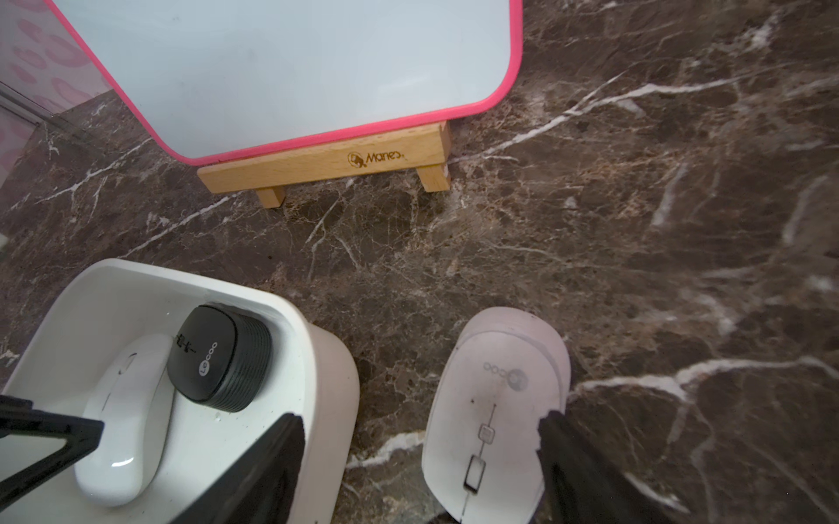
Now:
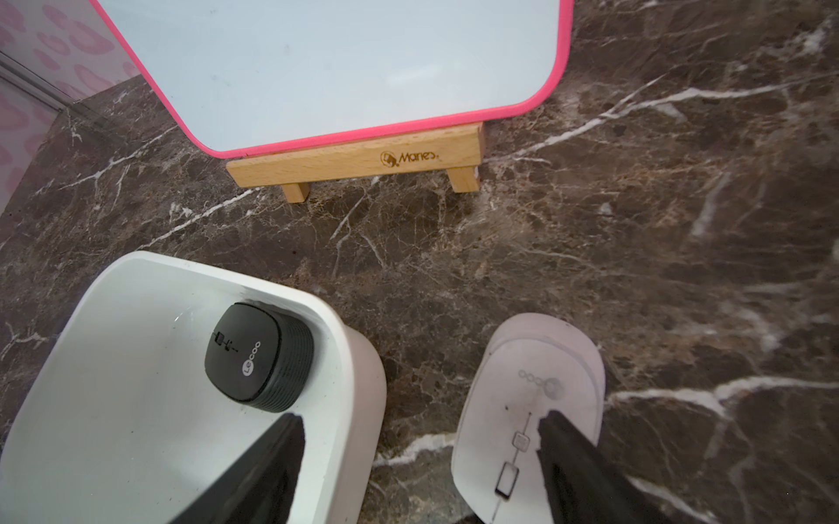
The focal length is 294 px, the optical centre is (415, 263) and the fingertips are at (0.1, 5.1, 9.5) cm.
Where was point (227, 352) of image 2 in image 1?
[186, 353]
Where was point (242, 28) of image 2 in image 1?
[205, 34]
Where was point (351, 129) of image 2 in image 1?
[319, 132]
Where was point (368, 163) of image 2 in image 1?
[336, 165]
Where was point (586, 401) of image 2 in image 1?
[549, 391]
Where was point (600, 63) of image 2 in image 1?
[564, 63]
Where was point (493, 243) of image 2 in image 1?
[463, 240]
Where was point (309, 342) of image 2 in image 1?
[266, 341]
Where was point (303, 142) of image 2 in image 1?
[273, 146]
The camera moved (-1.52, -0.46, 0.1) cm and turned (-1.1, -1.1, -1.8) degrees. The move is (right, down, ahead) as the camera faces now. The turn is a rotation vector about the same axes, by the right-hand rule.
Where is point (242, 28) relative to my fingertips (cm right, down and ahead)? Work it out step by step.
In image 1: (205, 34)
Lens distortion: small
With the camera's turn undone = (205, 34) rotated by (1.1, 1.1, 1.8) degrees = (218, 21)
Disparity in x = 218 - 242 = -24 px
Pixels from centre = 218 - 415 = -197 px
Depth = (focal length × move right - pixels from centre × move ahead) / disparity = (294 × (-1.52) - (-197) × 0.1) / (-24) = (-446.88 - (-19.7)) / (-24) = -427.18 / (-24) = 17.8 cm
Right of the camera ≈ -10.5 cm
Down from the camera ≈ -13.3 cm
From the fingertips = (right, down, depth) - fingertips = (-10.5, -13.3, 17.8) - (0.1, 5.1, 9.5) = (-10.6, -18.4, 8.3) cm
Between the fingers? no
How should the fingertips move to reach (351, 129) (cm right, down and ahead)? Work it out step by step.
In image 1: (319, 132)
Lens distortion: small
With the camera's turn undone = (319, 132) rotated by (1.1, 1.1, 1.8) degrees = (329, 123)
Disparity in x = 329 - 351 = -22 px
Pixels from centre = 329 - 415 = -86 px
Depth = (focal length × move right - pixels from centre × move ahead) / disparity = (294 × (-1.52) - (-86) × 0.1) / (-22) = (-446.88 - (-8.6)) / (-22) = -438.28 / (-22) = 19.9 cm
Right of the camera ≈ -4.3 cm
Down from the camera ≈ -8.5 cm
From the fingertips = (right, down, depth) - fingertips = (-4.3, -8.5, 19.9) - (0.1, 5.1, 9.5) = (-4.4, -13.6, 10.4) cm
Between the fingers? no
